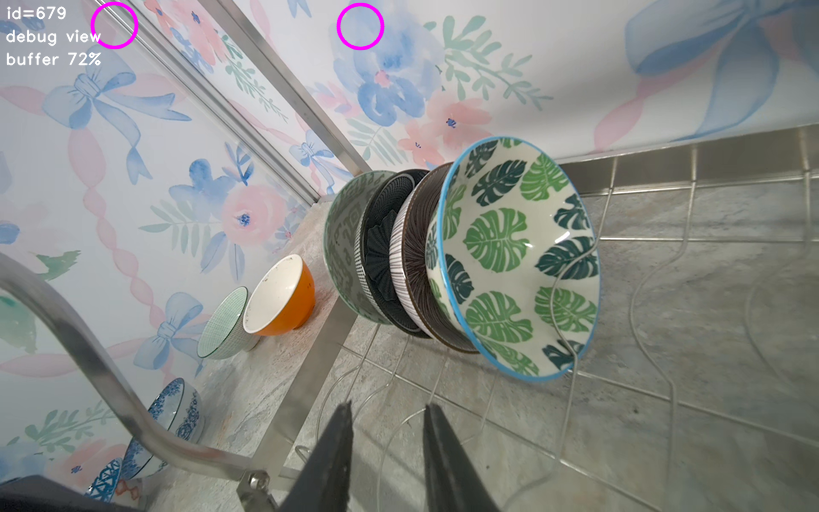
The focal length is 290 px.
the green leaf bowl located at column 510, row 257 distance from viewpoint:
0.204 m
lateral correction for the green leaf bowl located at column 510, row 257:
0.090 m right
